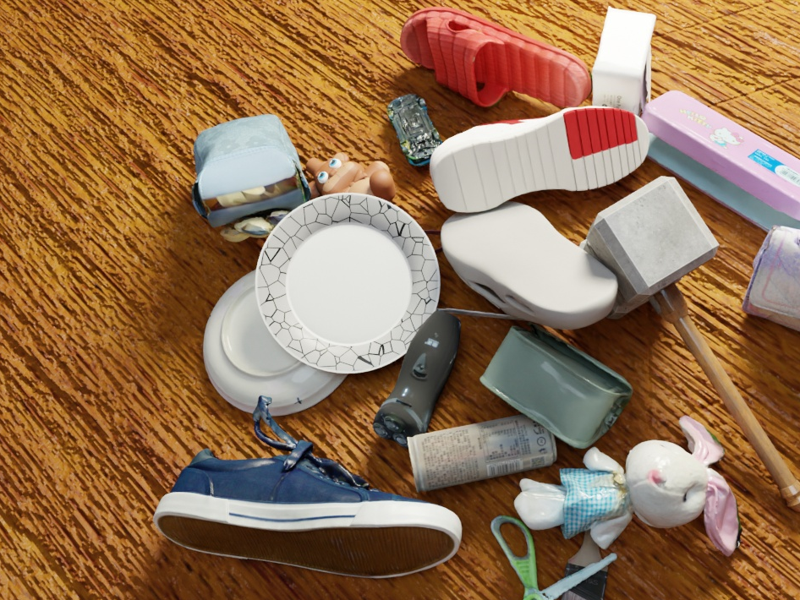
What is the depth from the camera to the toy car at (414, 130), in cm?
91.9
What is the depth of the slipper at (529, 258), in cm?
76.8
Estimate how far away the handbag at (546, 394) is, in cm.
73.8
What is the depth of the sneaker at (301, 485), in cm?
74.3
